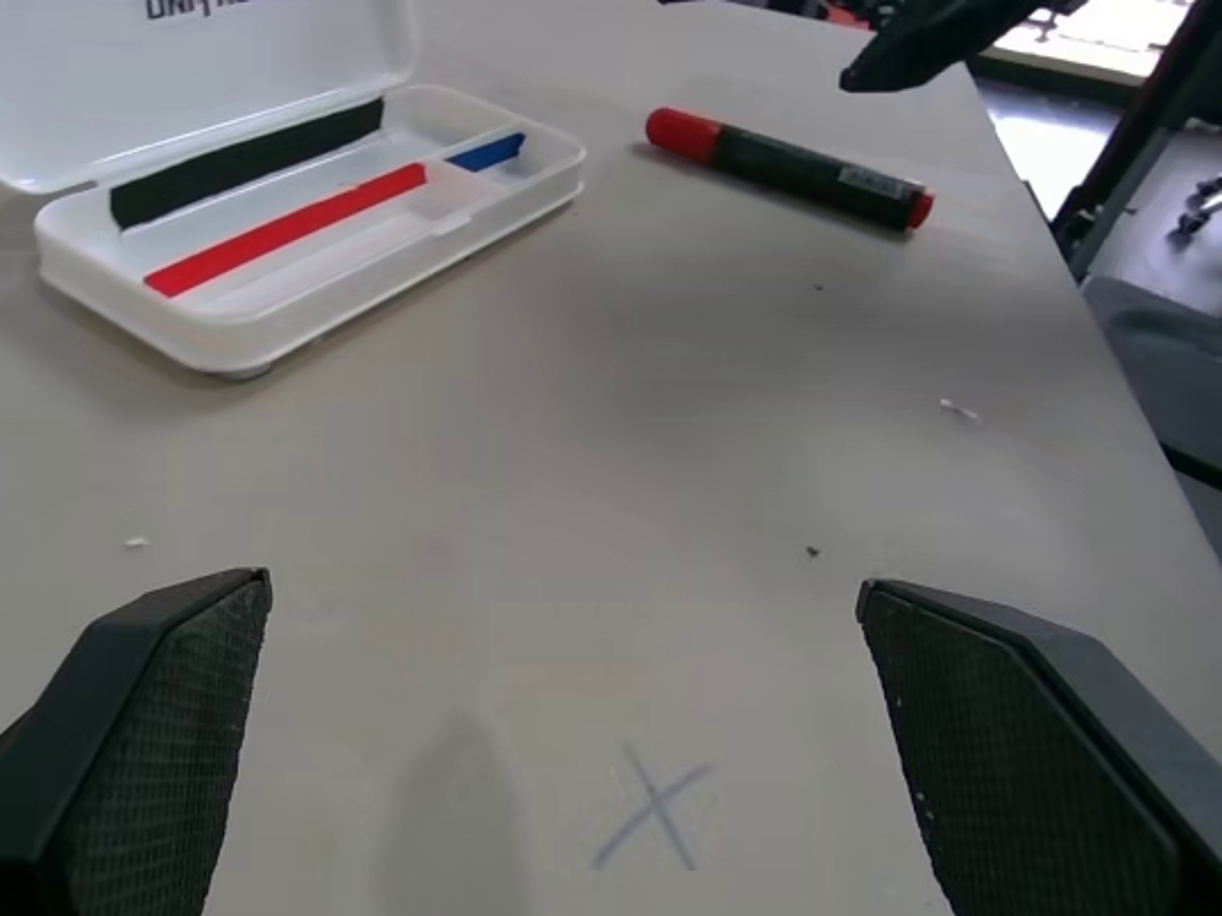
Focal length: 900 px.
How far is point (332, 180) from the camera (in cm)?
35.9
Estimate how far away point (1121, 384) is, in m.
0.34
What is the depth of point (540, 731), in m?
0.19
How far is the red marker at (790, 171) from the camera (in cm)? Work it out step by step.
Physical size ≈ 13.4 cm
Edges: (648, 125), (928, 216)
Size in the image = √((928 − 648)² + (216 − 125)²) = 294 px
Depth = focal length × physical size ÷ size in the image = 900 × 13.4 ÷ 294 = 41.0 cm
